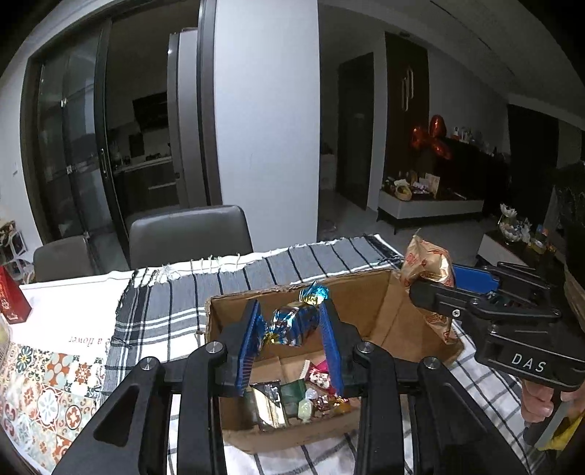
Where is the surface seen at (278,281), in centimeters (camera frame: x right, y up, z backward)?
(-2.5, -7.4, -49.8)

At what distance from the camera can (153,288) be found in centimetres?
46.4

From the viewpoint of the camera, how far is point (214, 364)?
2.79 inches

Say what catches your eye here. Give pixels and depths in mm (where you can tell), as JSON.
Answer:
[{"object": "packet", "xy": [426, 261], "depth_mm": 125}, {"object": "blue foil candy", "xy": [293, 323], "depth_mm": 107}, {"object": "open cardboard box", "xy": [380, 311], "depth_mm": 306}, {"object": "patterned mat", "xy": [44, 395]}, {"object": "grey plaid cloth", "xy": [176, 307], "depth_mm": 417}]

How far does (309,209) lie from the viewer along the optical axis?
4.762ft

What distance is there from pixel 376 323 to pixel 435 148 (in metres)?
2.49

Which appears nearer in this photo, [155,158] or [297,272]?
[297,272]

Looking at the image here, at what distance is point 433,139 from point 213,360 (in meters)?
2.84

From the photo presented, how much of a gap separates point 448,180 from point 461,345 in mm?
3074

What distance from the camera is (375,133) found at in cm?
226.4

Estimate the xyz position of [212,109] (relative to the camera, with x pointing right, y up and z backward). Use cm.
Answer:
(-41.5, 74.7, -98.6)

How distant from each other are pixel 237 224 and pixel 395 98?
233.8cm

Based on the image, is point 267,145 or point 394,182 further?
point 394,182

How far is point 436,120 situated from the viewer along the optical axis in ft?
6.37

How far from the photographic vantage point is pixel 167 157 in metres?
2.64

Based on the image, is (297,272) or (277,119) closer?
(297,272)

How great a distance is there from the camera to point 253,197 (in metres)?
1.31

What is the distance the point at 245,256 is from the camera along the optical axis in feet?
1.91
